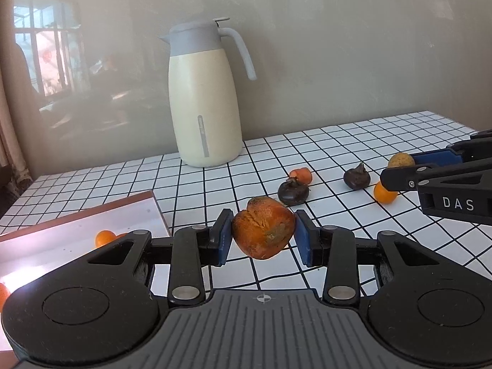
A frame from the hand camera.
Query: Which would a vertical shutter slit moving right-to-left across the frame expose first, the small speckled fruit seen at (402,158) or the cream thermos jug seen at (203,104)?
Result: the small speckled fruit
Query: Discarding the one that sits lower in the picture, which of the small speckled fruit seen at (402,158) or the brown-orange fruit seen at (263,228) is kept?
Result: the small speckled fruit
Query: Poking the small speckled fruit seen at (402,158) so it moves away from the image's vertical centre line: left or right side?
Result: left
Query: Suppose the lens is sharp at the distance of the brown-orange fruit seen at (263,228). Is the small speckled fruit seen at (402,158) blurry from being in front of the focus or behind the focus?
Result: behind the focus
